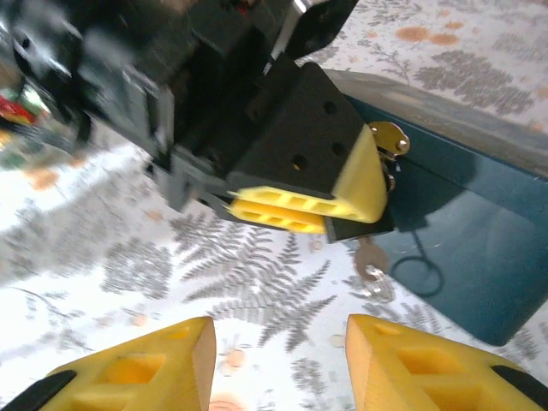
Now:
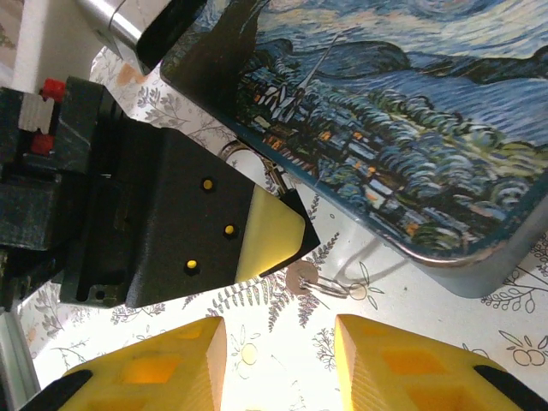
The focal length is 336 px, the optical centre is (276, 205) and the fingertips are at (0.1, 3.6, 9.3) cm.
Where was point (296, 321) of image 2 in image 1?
[282, 346]
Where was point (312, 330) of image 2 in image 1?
[294, 356]
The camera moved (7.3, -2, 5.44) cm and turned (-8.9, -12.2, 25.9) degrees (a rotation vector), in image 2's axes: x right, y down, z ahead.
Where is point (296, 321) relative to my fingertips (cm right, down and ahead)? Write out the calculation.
In image 1: (282, 346)
Lens distortion: small
Without the rotation = (282, 346) rotated by (8.9, 12.2, -25.9) degrees = (401, 262)
Shift in x = 401 - 296 = 105 px
Pixels from centre = 401 - 276 = 125 px
Depth = (focal length * move right - pixels from centre * move ahead) / shift = (336 * 7.3 - 125 * 5.44) / 105 = (2452.8 - 680) / 105 = 1772.8 / 105 = 16.9 cm
Right of the camera = (x - centre x) * depth / focal length = (296 - 276) * 16.9 / 336 = 1.0 cm
Down from the camera = (y - centre y) * depth / focal length = (321 - 205) * 16.9 / 336 = 5.8 cm
From the fingertips = (right, down, depth) - fingertips = (1.0, 5.8, 16.9) - (0.1, 3.6, 9.3) = (0.9, 2.2, 7.6) cm
Would the fingertips close on that exact spot? no
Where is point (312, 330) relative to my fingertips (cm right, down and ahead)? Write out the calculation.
In image 1: (294, 356)
Lens distortion: small
Without the rotation = (294, 356) rotated by (8.9, 12.2, -25.9) degrees = (416, 266)
Shift in x = 416 - 312 = 104 px
Pixels from centre = 416 - 276 = 140 px
Depth = (focal length * move right - pixels from centre * move ahead) / shift = (336 * 7.3 - 140 * 5.44) / 104 = (2452.8 - 761.6) / 104 = 1691.2 / 104 = 16.3 cm
Right of the camera = (x - centre x) * depth / focal length = (312 - 276) * 16.3 / 336 = 1.7 cm
Down from the camera = (y - centre y) * depth / focal length = (330 - 205) * 16.3 / 336 = 6.1 cm
From the fingertips = (right, down, depth) - fingertips = (1.7, 6.1, 16.3) - (0.1, 3.6, 9.3) = (1.6, 2.5, 7.0) cm
Would the fingertips close on that exact spot? no
